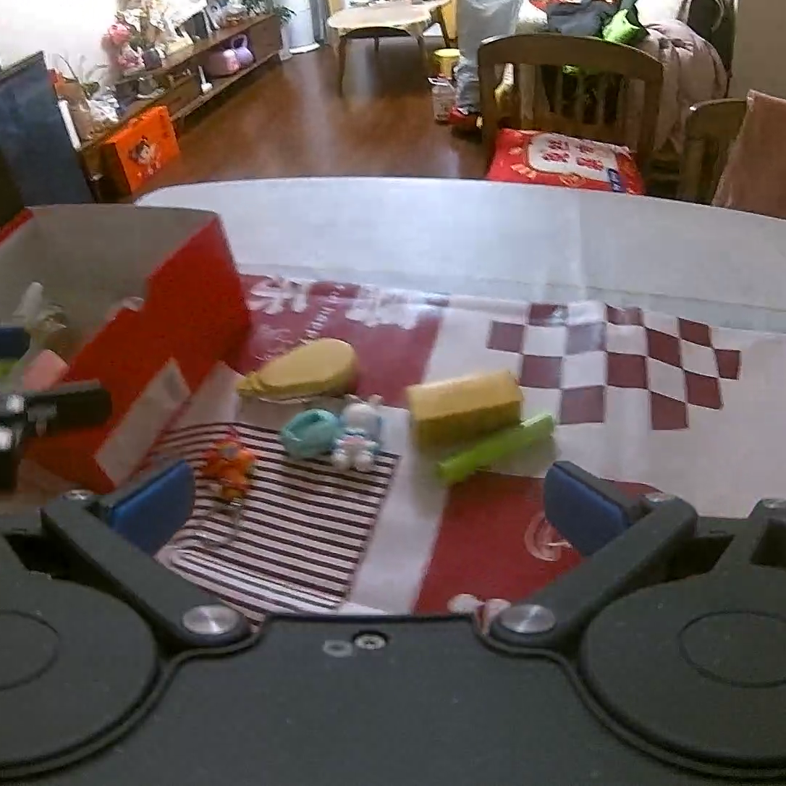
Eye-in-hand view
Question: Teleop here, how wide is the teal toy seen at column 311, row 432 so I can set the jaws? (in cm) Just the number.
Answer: 4.1

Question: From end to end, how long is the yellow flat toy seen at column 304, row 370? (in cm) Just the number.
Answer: 8.7

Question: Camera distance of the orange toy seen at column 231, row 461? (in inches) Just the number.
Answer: 13.5

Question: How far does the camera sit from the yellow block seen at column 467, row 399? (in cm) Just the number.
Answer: 33.4

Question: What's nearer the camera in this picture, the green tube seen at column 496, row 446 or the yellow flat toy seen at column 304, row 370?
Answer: green tube

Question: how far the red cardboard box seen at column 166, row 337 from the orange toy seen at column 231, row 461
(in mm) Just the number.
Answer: 101

